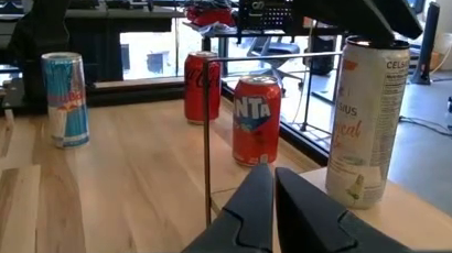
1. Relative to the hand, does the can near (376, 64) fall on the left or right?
Right, I think.
